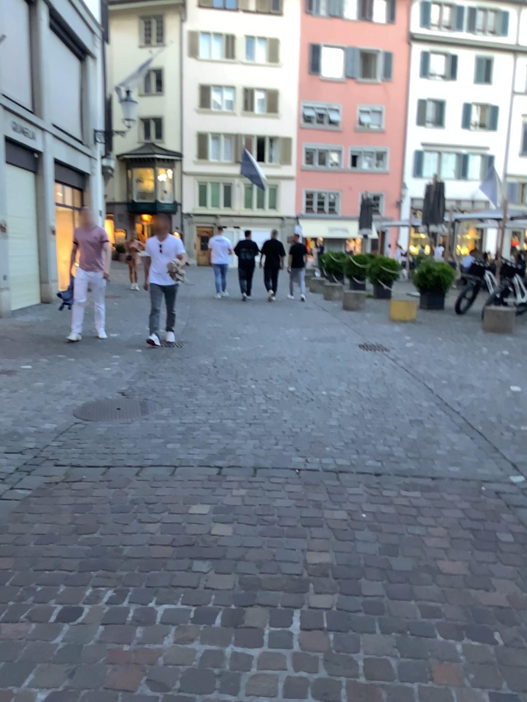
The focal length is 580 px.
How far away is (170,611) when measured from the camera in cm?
205

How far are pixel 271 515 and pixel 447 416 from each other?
7.24 ft

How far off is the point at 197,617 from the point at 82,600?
17.8 inches

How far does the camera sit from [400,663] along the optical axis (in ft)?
5.94

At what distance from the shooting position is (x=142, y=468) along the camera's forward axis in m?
3.41

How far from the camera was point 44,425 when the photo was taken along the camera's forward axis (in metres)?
4.27

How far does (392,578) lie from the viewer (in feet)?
7.41

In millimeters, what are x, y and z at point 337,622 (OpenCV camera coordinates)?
(259, 962, 1995)

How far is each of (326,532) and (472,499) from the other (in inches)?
35.0

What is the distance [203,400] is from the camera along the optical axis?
4879 mm

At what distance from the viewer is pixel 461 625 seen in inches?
78.7

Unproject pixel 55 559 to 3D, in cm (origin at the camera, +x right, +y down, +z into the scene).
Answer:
(-87, 91, 243)

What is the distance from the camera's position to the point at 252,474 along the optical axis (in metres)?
3.33

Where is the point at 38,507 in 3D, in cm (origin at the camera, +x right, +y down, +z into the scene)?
(-114, 83, 294)

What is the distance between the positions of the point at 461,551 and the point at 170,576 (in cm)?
123

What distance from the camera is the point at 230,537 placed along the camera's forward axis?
2.58m
